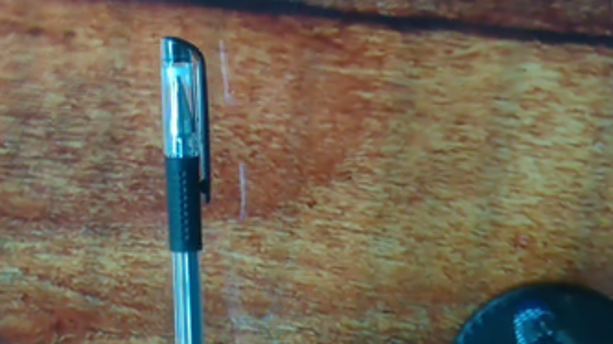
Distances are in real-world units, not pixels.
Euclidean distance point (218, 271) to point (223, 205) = 2.9 centimetres.
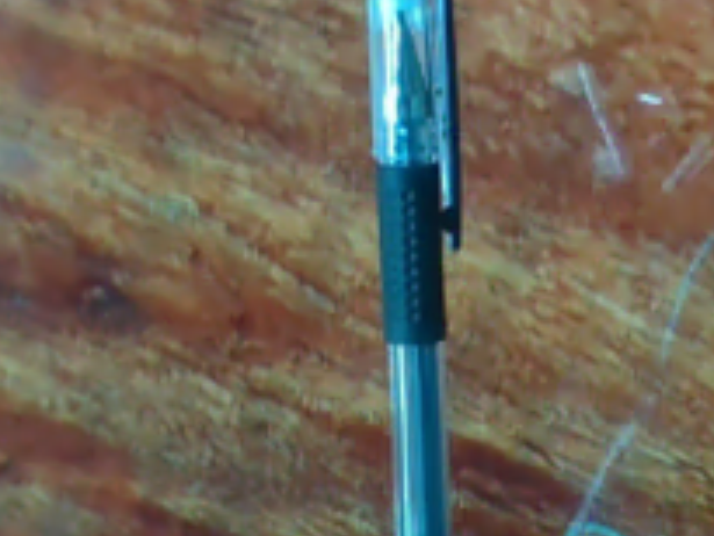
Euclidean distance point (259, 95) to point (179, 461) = 9.9 centimetres.
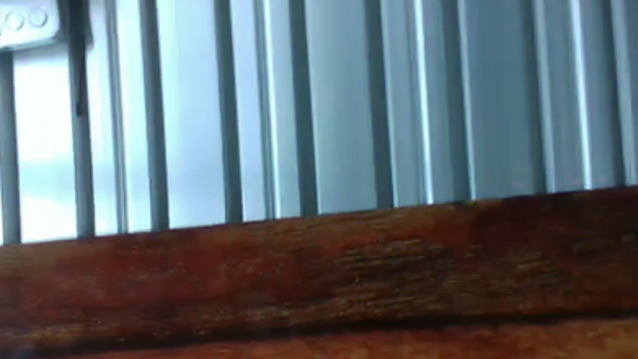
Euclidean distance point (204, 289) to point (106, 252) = 5.7 centimetres.
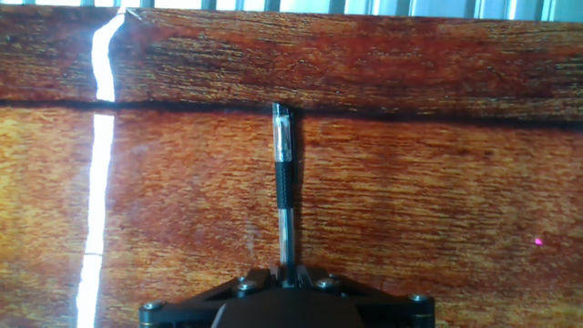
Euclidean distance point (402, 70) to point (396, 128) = 3.5 centimetres.
